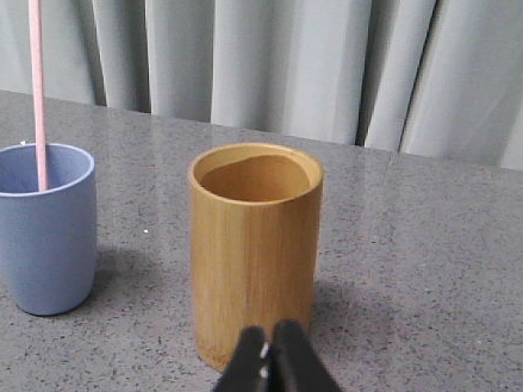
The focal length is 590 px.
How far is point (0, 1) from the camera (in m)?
0.75
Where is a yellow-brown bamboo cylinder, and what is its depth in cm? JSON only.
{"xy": [254, 191], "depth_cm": 38.9}
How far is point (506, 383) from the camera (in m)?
0.38
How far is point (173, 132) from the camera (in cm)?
71.6
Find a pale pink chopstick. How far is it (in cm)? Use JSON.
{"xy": [35, 1], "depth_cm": 41.4}
